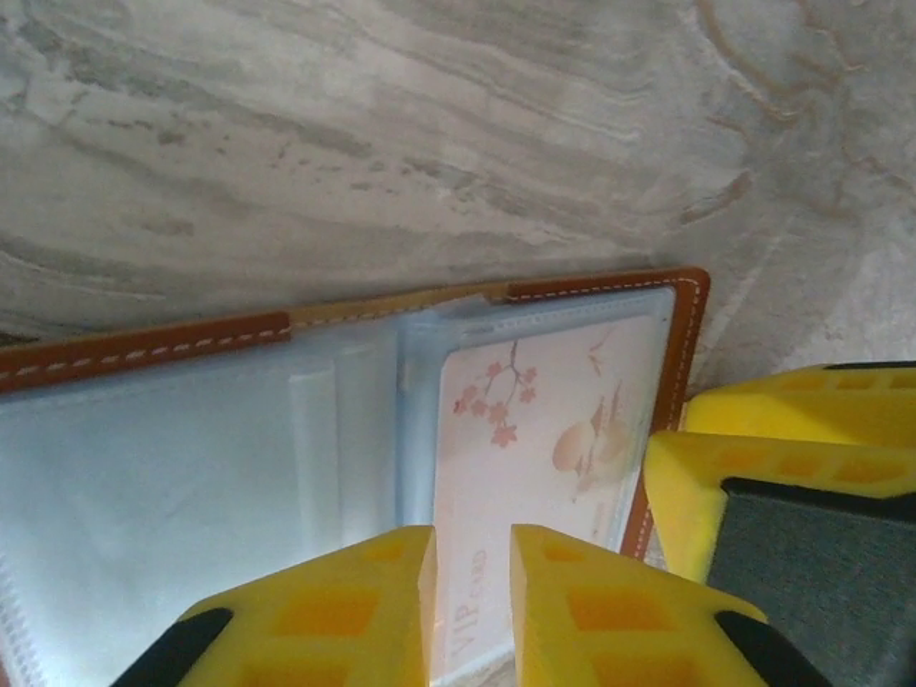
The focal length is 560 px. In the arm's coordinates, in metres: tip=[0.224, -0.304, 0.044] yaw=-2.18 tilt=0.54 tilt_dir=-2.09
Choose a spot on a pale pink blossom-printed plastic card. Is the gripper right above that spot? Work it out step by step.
Pale pink blossom-printed plastic card: pixel (551, 414)
Where the gripper would land: (420, 491)
Error right in the picture ≈ 0.031 m
Error up in the picture ≈ 0.008 m
Picture right, in the arm's axes = (cos(yaw), sin(yaw)) = (cos(-2.18), sin(-2.18)) = (-0.572, -0.820)
Picture up, in the arm's axes = (-sin(yaw), cos(yaw)) = (0.820, -0.572)
Move = error right · picture right + error up · picture up = 0.031 · (-0.572, -0.820) + 0.008 · (0.820, -0.572) = (-0.011, -0.030) m
New position = tip + move = (0.224, -0.304) + (-0.011, -0.030) = (0.213, -0.334) m
Length of the move = √((-0.011)² + (-0.030)²) = 0.032 m
Lined up (within 0.02 m)? 0.032 ≥ 0.02, so no
